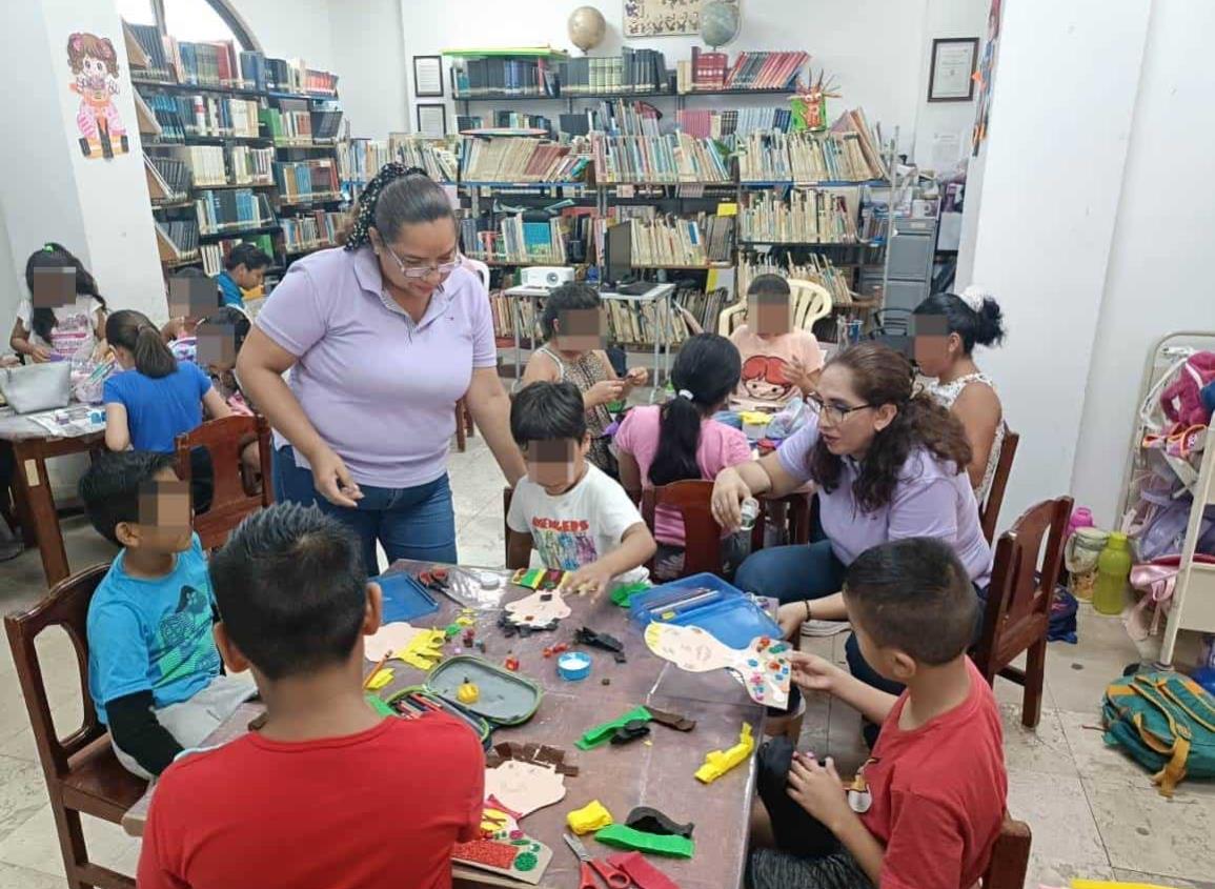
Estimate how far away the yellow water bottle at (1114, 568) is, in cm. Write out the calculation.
Opposite edges: (1116, 531), (1108, 615)
True span ~ 31.3 cm
Span in the image = sqrt((1116 - 1108)**2 + (615 - 531)**2) = 84 px
Focal length ~ 860 px
Distance from the camera = focal length * true span / span in the image = 860 * 31.3 / 84 = 320.5 cm
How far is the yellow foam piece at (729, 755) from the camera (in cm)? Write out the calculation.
Opposite edges: (696, 780), (753, 731)
True span ~ 11.1 cm
Span in the image = sqrt((753 - 696)**2 + (780 - 731)**2) = 75 px
Distance from the camera = focal length * true span / span in the image = 860 * 11.1 / 75 = 127.3 cm
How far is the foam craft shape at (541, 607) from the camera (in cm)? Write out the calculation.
Opposite edges: (508, 622), (564, 599)
True span ~ 12.2 cm
Span in the image = sqrt((564 - 508)**2 + (622 - 599)**2) = 61 px
Distance from the camera = focal length * true span / span in the image = 860 * 12.2 / 61 = 172.0 cm
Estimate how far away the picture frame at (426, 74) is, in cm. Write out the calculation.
Opposite edges: (428, 55), (428, 98)
True span ~ 37.3 cm
Span in the image = 98 - 55 = 43 px
Distance from the camera = focal length * true span / span in the image = 860 * 37.3 / 43 = 746.0 cm
